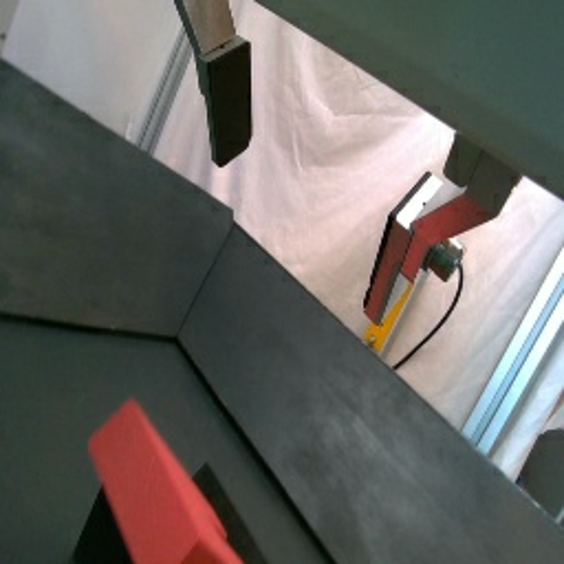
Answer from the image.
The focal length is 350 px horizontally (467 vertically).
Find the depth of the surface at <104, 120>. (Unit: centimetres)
94.3cm
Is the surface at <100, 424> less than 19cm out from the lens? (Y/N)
N
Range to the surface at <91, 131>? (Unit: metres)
0.441m
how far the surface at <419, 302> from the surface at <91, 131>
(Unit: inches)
20.6in
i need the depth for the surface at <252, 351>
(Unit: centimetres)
50.3cm
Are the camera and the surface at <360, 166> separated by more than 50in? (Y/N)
N
